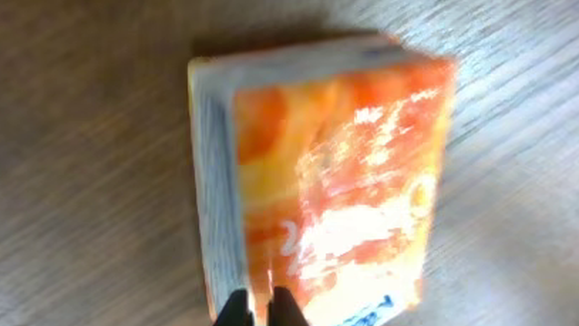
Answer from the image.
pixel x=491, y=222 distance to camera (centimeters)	16.8
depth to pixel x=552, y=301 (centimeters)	21.2
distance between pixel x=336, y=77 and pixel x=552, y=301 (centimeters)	18.3
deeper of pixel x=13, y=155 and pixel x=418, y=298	pixel x=418, y=298
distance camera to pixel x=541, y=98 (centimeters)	15.1
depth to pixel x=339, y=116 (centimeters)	8.6
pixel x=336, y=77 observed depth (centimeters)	8.6
